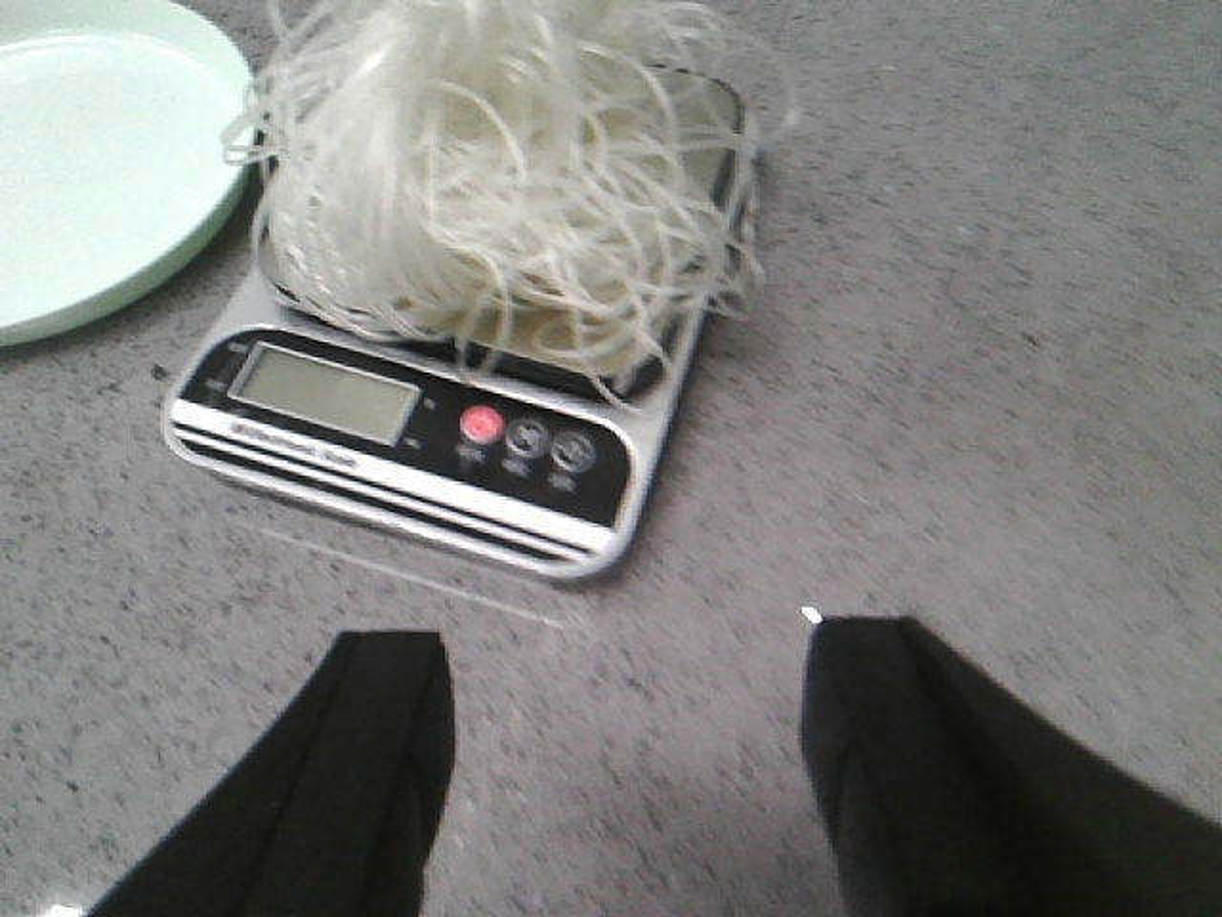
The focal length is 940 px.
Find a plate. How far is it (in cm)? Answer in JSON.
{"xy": [121, 90], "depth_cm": 38.6}
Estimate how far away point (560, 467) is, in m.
0.279
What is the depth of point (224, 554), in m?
0.286
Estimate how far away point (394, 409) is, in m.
0.289
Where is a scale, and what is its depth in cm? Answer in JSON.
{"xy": [516, 467], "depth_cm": 27.9}
